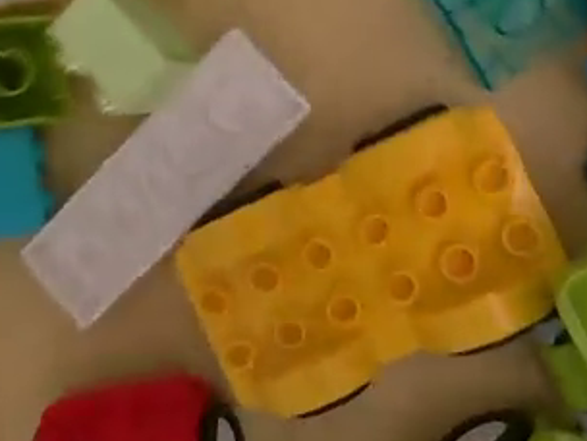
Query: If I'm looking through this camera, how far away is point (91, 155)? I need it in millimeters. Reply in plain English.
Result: The depth of point (91, 155) is 234 mm.
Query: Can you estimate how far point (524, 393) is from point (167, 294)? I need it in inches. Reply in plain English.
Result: Taking depth into account, point (167, 294) and point (524, 393) are 4 in apart.
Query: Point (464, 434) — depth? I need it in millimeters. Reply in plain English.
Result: Looking through the camera, point (464, 434) is about 218 mm away.
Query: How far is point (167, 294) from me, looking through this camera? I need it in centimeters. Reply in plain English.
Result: Point (167, 294) lies at roughly 24 cm from the camera.
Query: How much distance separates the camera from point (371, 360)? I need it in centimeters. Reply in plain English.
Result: The distance from the camera to point (371, 360) is 20 cm.
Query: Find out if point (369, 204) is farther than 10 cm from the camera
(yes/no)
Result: yes
